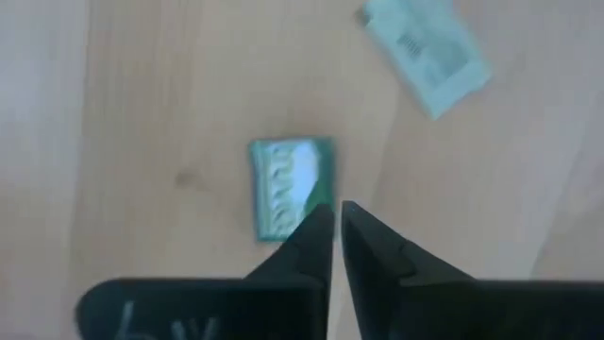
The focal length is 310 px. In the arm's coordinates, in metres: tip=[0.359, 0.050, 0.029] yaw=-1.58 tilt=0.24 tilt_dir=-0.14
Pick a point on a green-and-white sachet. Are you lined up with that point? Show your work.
Green-and-white sachet: at (287, 185)
Where the gripper would land: (321, 197)
Error right in the image: about -0.016 m
Error up in the image: about 0.006 m
Image right, in the arm's axes = (cos(yaw), sin(yaw)) = (cos(-1.58), sin(-1.58)) = (-0.009, -1.000)
Image up, in the arm's axes = (-sin(yaw), cos(yaw)) = (1.000, -0.009)
Move = error right * image right + error up * image up = -0.016 * (-0.009, -1.000) + 0.006 * (1.000, -0.009) = (0.006, 0.016) m
Goal = tip + move = (0.359, 0.050) + (0.006, 0.016) = (0.365, 0.066) m
Distance to move = sqrt(0.006^2 + 0.016^2) = 0.017 m
Lined up (within 0.02 m)? 0.017 < 0.02, so yes
